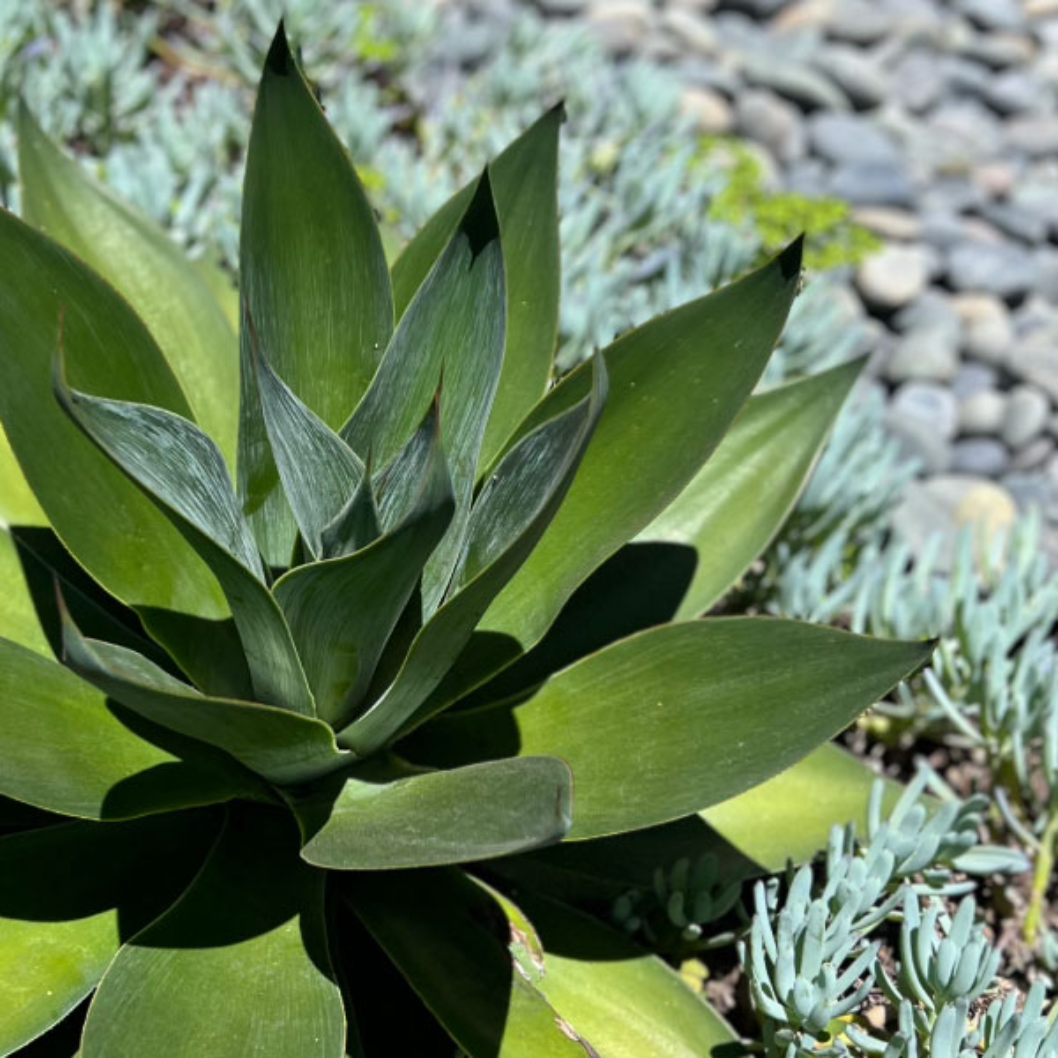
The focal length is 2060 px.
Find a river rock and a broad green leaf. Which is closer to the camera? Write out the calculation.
River rock: at (991, 268), depth ≈ 185.3 cm
Broad green leaf: at (302, 279), depth ≈ 104.4 cm
Compare the depths: 104.4 < 185.3
Answer: broad green leaf
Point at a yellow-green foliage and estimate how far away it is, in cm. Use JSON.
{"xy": [783, 210], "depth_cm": 168.4}
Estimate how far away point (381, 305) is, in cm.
104.8
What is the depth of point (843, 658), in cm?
97.9
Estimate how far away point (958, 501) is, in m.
1.579
